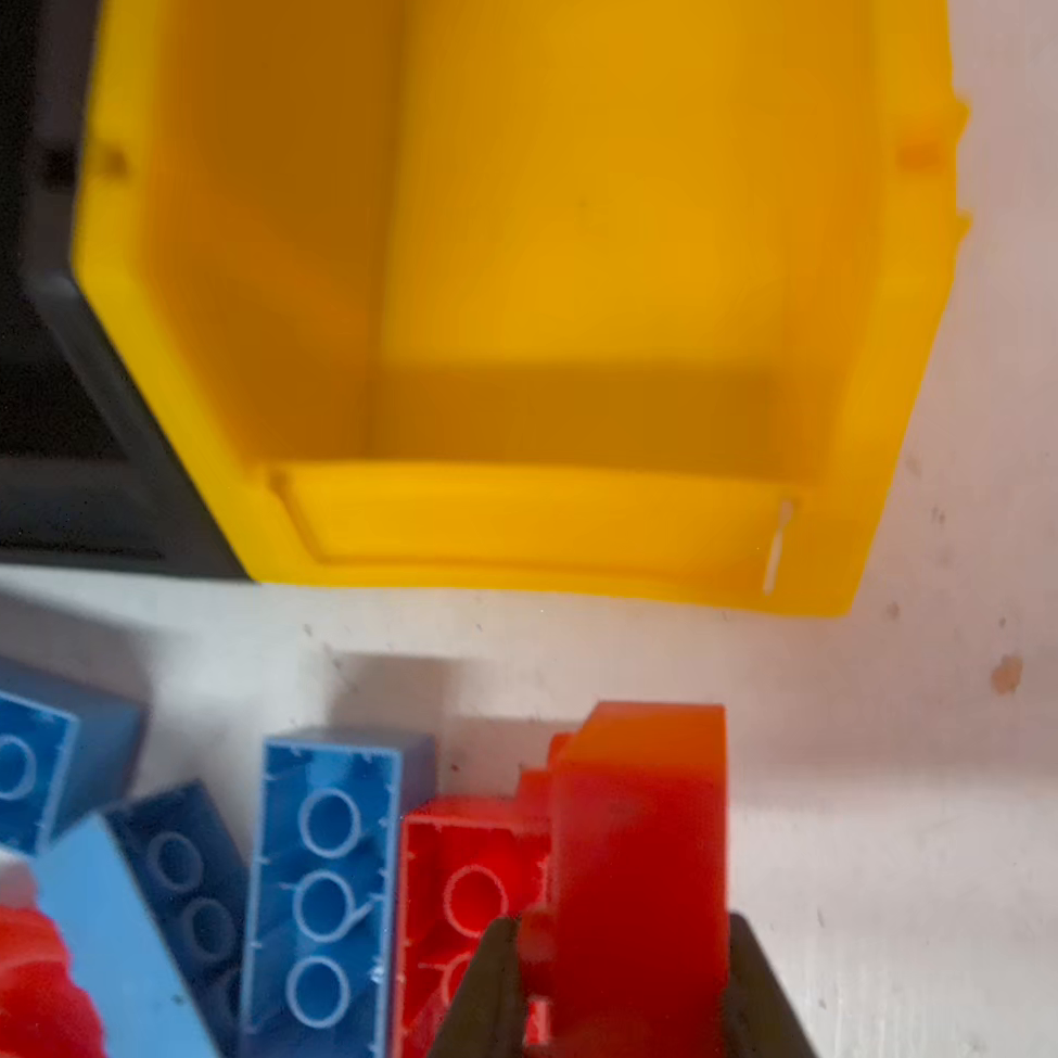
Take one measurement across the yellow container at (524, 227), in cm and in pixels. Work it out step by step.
True size ≈ 12.3 cm
Edge pixels: (75, 254), (953, 254)
Size in the image = 953 - 75 = 878 px
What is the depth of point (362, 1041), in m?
0.150
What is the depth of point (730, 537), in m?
0.131
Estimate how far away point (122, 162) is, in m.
0.110
